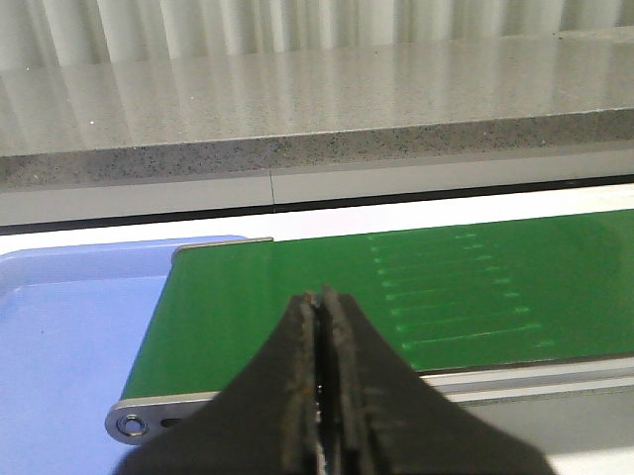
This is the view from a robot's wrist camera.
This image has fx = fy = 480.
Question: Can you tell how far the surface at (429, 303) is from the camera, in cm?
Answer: 29.9

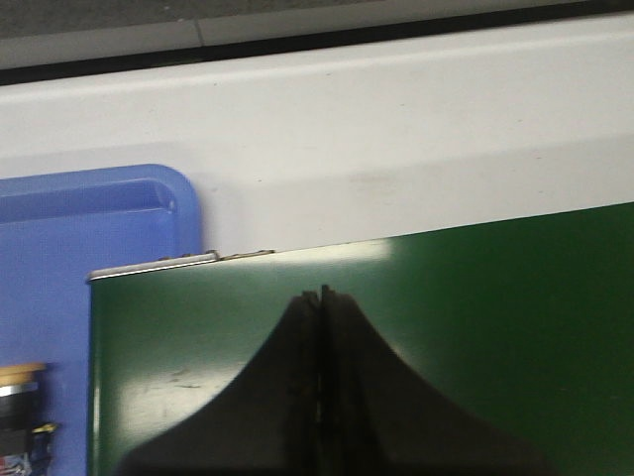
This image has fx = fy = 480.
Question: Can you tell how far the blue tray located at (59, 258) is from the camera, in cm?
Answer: 35.5

